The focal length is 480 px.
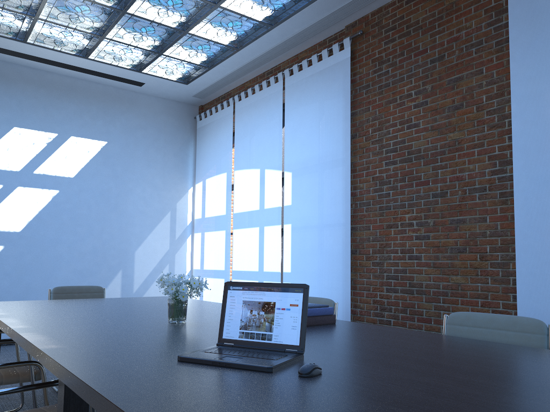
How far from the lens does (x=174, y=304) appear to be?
9.23ft

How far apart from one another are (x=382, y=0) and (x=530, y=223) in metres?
2.89

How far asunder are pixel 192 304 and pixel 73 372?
262 centimetres

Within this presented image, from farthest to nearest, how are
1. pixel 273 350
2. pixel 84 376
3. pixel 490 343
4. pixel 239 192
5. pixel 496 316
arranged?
pixel 239 192, pixel 496 316, pixel 490 343, pixel 273 350, pixel 84 376

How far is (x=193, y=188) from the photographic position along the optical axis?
27.7 feet

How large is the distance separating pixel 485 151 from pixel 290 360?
3230 mm

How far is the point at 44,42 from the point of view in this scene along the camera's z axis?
20.3 feet

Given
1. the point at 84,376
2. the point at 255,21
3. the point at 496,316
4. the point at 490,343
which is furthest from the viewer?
the point at 255,21

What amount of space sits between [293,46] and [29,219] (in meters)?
4.44

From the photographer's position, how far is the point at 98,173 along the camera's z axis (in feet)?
24.5

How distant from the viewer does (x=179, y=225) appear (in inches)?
324

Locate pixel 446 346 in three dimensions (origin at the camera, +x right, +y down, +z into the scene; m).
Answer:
(0.76, 0.54, 2.11)

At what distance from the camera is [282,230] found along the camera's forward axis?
23.4 ft

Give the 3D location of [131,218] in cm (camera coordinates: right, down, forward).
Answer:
(-234, -11, 774)

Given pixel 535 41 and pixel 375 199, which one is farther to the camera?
pixel 375 199

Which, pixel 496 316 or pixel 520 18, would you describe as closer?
pixel 496 316

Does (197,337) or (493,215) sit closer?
(197,337)

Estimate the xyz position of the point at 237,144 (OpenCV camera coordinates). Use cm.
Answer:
(-57, -124, 731)

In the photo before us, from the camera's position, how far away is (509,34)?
13.0 ft

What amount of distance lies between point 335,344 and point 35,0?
17.0ft

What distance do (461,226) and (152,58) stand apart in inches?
187

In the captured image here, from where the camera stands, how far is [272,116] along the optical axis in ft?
21.7

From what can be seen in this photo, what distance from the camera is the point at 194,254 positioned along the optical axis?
8228 millimetres
